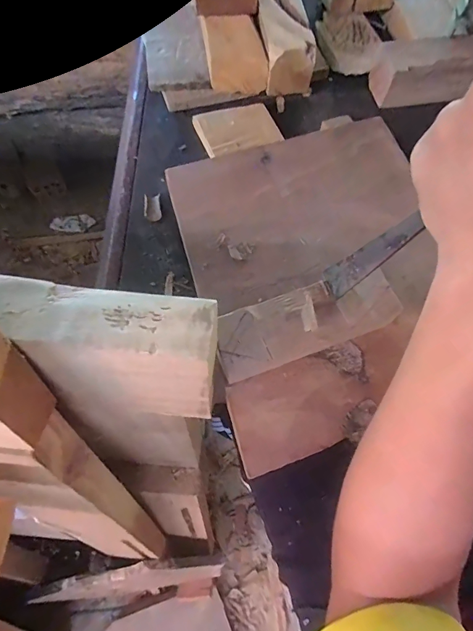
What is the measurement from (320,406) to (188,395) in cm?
9.6

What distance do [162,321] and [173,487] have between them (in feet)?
1.128

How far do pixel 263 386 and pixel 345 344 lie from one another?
72 millimetres

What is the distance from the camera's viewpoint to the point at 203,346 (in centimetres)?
20.4

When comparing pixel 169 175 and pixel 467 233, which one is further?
pixel 169 175

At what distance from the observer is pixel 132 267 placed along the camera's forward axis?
33.6cm

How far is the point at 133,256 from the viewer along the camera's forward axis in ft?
1.117

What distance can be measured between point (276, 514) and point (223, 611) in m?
0.539

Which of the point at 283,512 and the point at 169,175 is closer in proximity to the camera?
the point at 169,175

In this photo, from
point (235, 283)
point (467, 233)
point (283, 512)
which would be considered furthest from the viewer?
point (283, 512)

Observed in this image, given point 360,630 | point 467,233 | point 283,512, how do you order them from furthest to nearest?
1. point 283,512
2. point 360,630
3. point 467,233

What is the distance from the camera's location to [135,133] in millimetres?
390

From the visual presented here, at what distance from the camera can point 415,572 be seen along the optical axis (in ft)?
0.696

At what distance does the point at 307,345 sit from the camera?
26.1 centimetres

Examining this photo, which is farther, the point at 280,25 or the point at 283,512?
the point at 283,512

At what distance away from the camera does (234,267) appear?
1.031 feet

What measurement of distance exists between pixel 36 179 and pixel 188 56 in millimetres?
897

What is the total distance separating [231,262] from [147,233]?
0.087 metres

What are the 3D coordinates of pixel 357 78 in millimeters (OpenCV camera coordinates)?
(126, -247, 410)

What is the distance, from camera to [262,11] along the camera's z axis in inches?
14.66

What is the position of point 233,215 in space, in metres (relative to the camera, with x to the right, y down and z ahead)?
(-0.003, -0.083, 0.327)

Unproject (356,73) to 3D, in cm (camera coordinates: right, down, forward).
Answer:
(12.5, -25.2, 41.0)

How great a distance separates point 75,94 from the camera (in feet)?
2.581
